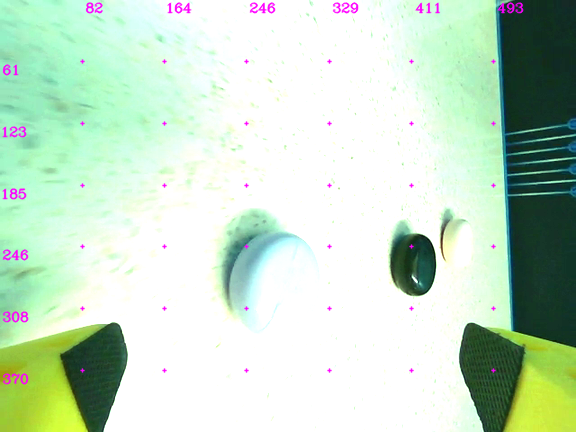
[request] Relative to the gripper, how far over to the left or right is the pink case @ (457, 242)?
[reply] Just about 159 mm right.
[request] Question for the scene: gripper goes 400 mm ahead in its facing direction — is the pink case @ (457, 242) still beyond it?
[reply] no
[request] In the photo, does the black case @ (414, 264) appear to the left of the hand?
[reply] no
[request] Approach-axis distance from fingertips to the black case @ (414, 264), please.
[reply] 150 mm ahead.
